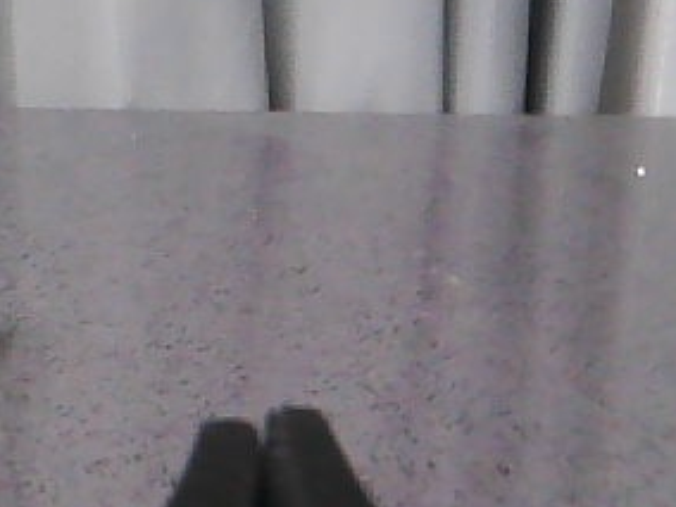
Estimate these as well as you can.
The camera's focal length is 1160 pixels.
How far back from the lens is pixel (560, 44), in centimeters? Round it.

73 centimeters.

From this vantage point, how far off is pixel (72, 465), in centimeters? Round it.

33 centimeters.

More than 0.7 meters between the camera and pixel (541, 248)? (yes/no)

No.

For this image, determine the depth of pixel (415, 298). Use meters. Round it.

0.46 meters.

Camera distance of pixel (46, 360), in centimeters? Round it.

39 centimeters.

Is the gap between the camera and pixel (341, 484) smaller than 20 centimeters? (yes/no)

Yes.

